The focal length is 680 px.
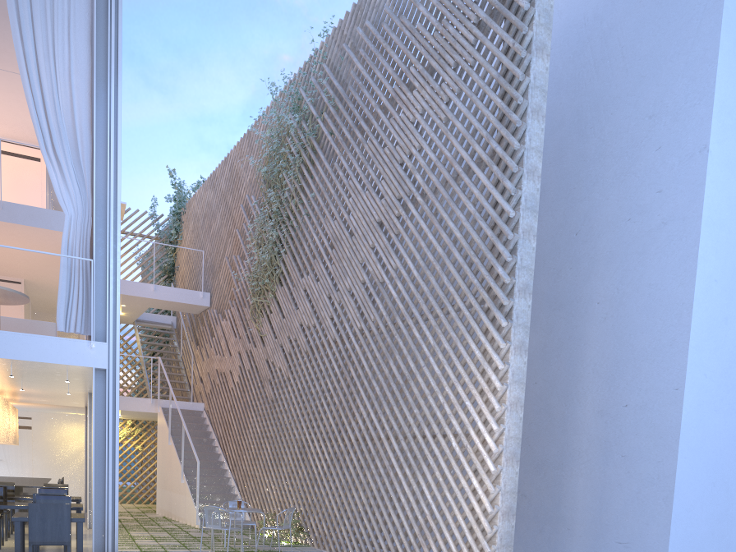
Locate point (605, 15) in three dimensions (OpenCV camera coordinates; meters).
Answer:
(1.52, -1.53, 5.28)

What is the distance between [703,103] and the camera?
4.28 meters

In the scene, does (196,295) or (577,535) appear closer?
(577,535)

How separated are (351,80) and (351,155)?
2.10ft

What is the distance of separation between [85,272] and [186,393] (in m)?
4.80

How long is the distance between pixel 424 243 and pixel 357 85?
1803 millimetres

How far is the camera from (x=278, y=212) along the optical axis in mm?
7016

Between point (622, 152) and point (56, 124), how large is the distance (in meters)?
3.52

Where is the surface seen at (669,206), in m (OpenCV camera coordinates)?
(1.72, -0.36, 4.30)

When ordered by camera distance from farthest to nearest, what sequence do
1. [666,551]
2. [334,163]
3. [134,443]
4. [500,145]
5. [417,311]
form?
[134,443] → [334,163] → [417,311] → [500,145] → [666,551]

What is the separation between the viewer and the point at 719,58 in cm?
427

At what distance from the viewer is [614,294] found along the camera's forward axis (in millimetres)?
4535

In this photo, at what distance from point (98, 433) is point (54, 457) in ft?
18.3

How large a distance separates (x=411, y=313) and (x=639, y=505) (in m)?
1.93

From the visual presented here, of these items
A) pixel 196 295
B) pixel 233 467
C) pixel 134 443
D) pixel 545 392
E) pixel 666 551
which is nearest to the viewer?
pixel 666 551

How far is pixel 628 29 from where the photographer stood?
503 centimetres

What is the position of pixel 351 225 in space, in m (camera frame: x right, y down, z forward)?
(-0.13, -0.34, 5.59)

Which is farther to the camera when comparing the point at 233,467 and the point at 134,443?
the point at 134,443

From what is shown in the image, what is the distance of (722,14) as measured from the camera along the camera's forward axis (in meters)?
4.33

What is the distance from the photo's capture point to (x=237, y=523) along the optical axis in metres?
5.06

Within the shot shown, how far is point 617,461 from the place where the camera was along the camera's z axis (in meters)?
4.11

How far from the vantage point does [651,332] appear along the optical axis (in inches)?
164

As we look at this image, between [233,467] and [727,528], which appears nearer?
[727,528]
